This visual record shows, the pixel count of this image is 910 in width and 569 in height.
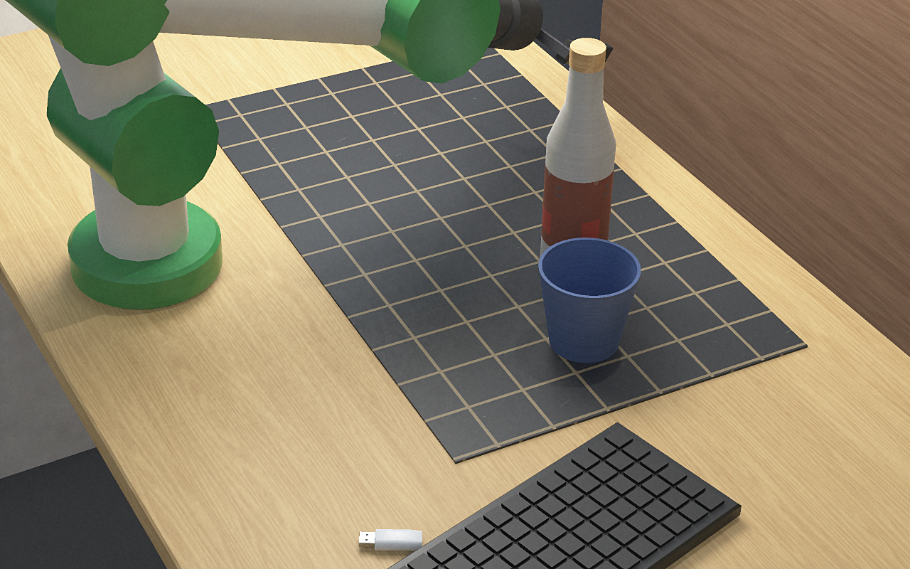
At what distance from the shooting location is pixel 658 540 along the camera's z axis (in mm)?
1320

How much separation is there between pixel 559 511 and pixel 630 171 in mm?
508

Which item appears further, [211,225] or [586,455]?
[211,225]

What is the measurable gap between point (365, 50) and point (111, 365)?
582 millimetres

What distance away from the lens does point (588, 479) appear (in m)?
1.37

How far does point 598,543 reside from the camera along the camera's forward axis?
1.32 m

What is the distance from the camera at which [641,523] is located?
1.33m

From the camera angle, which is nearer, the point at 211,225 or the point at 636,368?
the point at 636,368

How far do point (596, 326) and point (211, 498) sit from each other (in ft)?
1.14

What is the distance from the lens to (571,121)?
4.933ft

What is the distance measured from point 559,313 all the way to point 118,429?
1.226 feet

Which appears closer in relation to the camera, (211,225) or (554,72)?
(211,225)

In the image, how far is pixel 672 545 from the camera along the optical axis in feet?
4.33

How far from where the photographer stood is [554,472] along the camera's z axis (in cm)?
138.2

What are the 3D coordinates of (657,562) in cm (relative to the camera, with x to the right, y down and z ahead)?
(14.9, 20.4, 130.7)

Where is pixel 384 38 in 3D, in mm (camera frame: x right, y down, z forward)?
(-60, -209, 1504)

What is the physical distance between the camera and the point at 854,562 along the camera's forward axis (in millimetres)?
1329
